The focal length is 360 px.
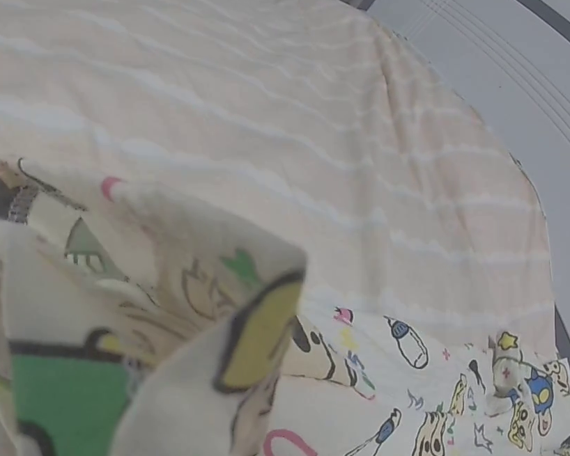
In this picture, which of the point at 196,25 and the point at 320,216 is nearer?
the point at 320,216

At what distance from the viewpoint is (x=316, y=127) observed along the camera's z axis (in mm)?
373

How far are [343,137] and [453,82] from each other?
0.77 meters

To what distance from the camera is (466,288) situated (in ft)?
1.24

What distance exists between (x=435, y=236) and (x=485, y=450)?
9.06 inches

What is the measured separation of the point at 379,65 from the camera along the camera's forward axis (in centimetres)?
62.6

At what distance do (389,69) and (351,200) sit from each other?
16.04 inches

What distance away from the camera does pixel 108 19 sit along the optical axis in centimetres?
27.4

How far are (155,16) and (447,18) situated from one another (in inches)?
38.86

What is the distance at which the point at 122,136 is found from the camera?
7.28 inches

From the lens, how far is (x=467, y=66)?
950 millimetres

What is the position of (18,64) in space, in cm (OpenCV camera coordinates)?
(-14.8, -10.6, 17.0)

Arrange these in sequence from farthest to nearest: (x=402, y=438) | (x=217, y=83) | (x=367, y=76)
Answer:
(x=367, y=76)
(x=217, y=83)
(x=402, y=438)

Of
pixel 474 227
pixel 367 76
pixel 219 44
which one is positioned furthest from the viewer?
pixel 367 76

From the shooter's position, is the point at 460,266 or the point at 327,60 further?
the point at 327,60

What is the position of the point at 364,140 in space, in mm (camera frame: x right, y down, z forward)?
(94, -101, 434)

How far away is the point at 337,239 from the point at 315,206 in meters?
0.03

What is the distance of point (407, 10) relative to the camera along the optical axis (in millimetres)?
1112

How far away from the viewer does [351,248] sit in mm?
264

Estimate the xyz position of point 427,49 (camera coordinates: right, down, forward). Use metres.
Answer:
(0.434, -0.520, 1.044)

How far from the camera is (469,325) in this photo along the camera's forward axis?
0.34m

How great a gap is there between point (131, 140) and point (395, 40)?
27.46 inches
